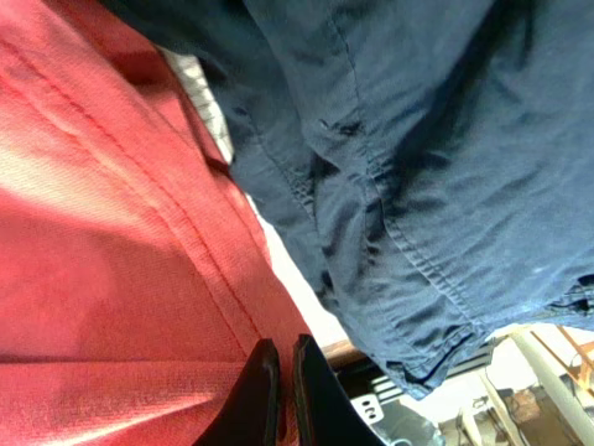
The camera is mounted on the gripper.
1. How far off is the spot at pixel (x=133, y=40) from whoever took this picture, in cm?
12.3
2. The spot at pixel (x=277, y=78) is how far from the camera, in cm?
11.8
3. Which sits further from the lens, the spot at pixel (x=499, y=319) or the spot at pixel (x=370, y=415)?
spot at pixel (x=370, y=415)
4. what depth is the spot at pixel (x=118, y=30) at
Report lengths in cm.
11.9
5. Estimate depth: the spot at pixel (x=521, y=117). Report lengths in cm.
13.4
